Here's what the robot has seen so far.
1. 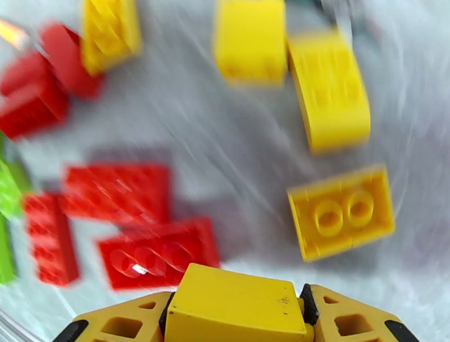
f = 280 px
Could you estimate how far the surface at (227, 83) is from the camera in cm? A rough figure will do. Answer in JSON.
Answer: {"result_cm": 14}
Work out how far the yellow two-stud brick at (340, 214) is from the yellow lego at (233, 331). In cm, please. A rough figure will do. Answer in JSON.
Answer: {"result_cm": 8}
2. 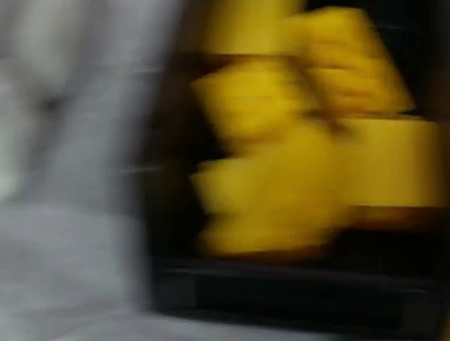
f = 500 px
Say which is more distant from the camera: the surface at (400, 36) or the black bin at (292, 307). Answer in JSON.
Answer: {"result": "surface at (400, 36)"}
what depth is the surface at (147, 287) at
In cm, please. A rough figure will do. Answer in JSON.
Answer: {"result_cm": 18}
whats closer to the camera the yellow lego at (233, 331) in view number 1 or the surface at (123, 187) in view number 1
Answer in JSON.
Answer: {"result": "yellow lego at (233, 331) in view number 1"}
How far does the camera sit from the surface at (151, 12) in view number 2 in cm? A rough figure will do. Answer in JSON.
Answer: {"result_cm": 29}
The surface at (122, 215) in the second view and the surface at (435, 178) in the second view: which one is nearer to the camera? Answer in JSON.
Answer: {"result": "surface at (435, 178) in the second view"}
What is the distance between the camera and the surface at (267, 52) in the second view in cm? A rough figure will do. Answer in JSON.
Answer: {"result_cm": 22}
